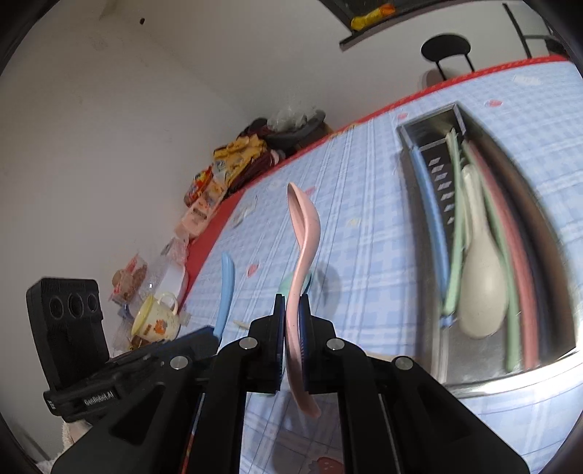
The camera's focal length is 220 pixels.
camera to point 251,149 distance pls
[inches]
36.7
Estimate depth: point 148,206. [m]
0.757
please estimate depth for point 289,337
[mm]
98
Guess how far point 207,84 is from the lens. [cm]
107.9
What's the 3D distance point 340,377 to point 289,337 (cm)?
3.9
